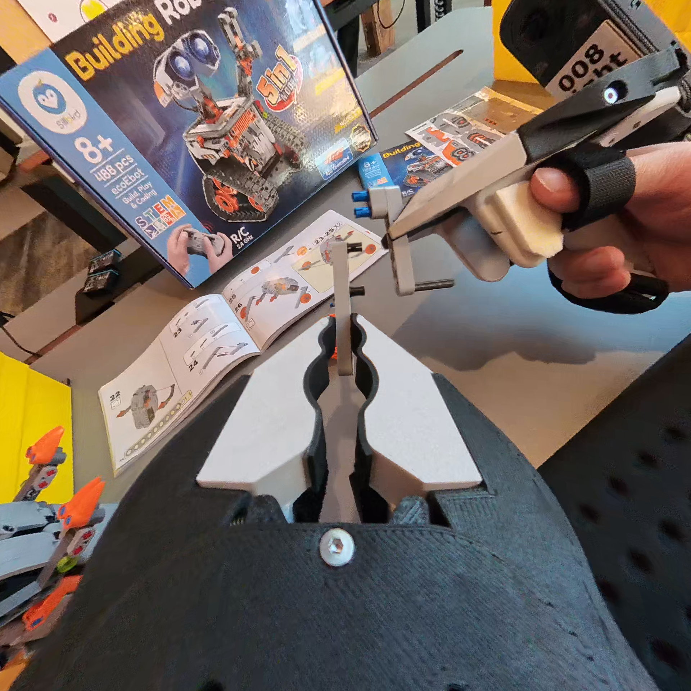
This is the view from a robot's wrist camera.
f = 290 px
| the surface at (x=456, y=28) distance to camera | 56 centimetres. |
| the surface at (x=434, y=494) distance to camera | 6 centimetres. |
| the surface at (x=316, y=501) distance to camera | 21 centimetres. |
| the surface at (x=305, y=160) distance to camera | 36 centimetres. |
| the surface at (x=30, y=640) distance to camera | 17 centimetres. |
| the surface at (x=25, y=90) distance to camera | 25 centimetres. |
